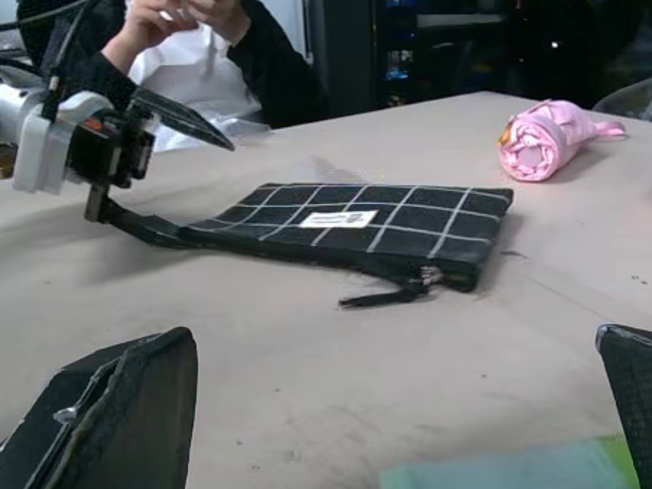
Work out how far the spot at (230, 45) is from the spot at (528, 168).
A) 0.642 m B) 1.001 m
A) 0.642 m
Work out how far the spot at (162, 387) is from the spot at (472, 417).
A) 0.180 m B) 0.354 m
A) 0.180 m
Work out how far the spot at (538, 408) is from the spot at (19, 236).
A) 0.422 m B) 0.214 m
A) 0.422 m
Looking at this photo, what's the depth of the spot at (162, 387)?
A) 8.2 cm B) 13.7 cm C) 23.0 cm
A) 8.2 cm
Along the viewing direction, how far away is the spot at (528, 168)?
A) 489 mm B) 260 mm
A) 489 mm
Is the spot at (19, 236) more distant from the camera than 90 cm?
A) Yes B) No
B) No
